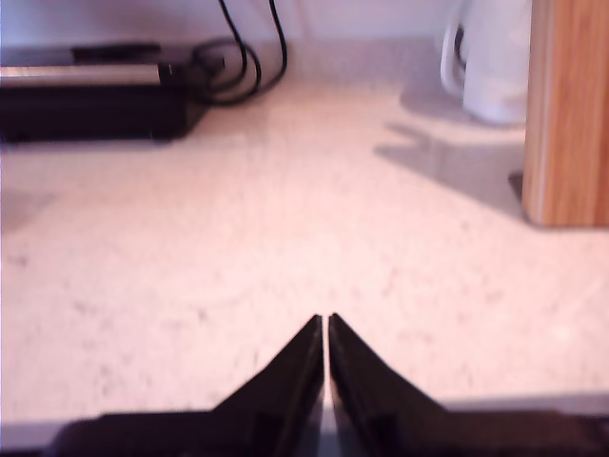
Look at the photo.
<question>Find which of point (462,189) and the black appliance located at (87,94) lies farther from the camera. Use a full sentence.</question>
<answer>In this photo, of point (462,189) and the black appliance located at (87,94), the more distant one is the black appliance located at (87,94).</answer>
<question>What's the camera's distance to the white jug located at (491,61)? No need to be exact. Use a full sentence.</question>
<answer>The distance from the camera to the white jug located at (491,61) is 54 centimeters.</answer>
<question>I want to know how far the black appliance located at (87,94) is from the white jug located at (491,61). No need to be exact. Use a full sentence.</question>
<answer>The black appliance located at (87,94) and the white jug located at (491,61) sit about 49 centimeters from each other.</answer>
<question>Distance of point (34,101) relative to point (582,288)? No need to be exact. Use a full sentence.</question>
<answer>A straight line from point (582,288) to point (34,101) would be 56 centimeters long.</answer>
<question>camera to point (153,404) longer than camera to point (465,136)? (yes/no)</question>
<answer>no</answer>
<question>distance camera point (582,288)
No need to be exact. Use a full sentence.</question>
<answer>Along the camera's viewing axis, point (582,288) is 26 centimeters out.</answer>
